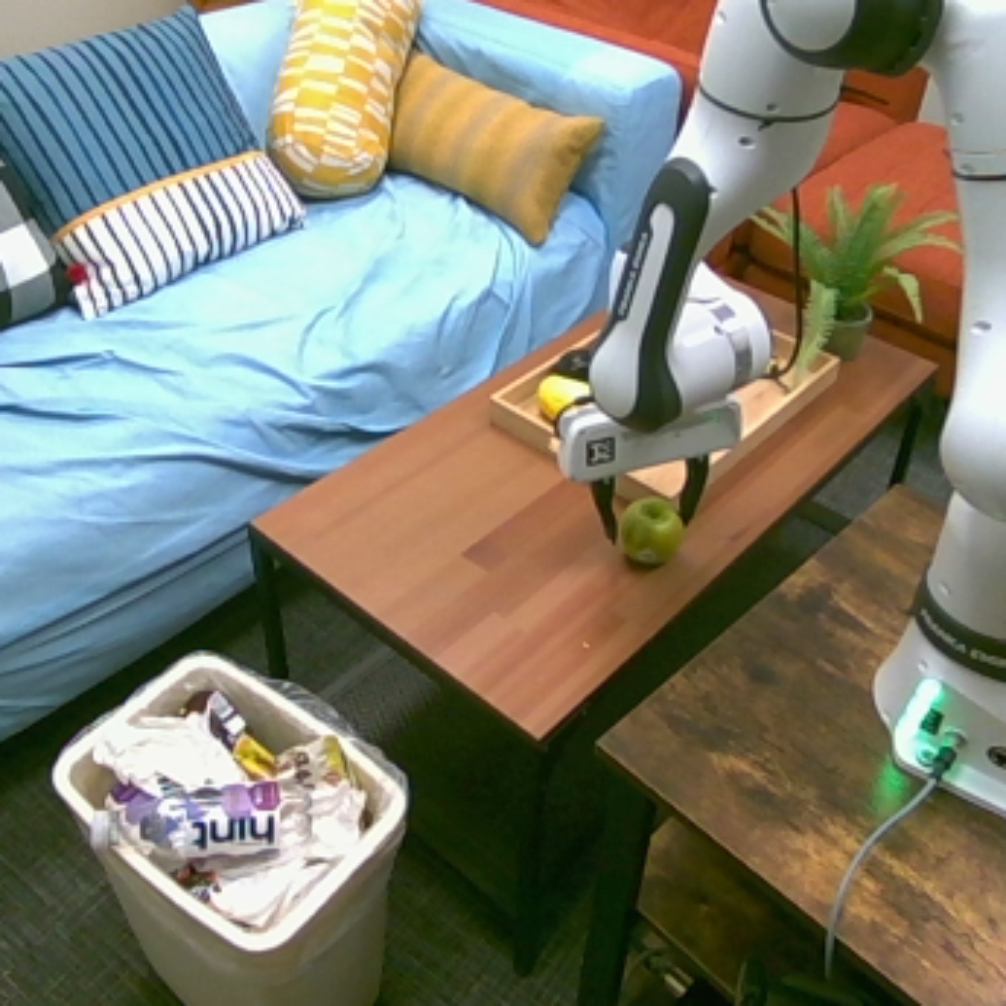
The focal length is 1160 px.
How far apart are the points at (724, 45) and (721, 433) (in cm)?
46.2
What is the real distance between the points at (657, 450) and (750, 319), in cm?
21.3
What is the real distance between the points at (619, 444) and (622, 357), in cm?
20.4
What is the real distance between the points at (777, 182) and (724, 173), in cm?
4.5
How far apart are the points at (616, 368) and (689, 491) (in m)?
0.295
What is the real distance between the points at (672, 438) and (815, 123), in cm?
41.1
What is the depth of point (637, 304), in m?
0.992
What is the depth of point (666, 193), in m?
0.942
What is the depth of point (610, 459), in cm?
120.6
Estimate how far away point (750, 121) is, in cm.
89.7
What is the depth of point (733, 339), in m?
1.042
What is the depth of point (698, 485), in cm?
126.4
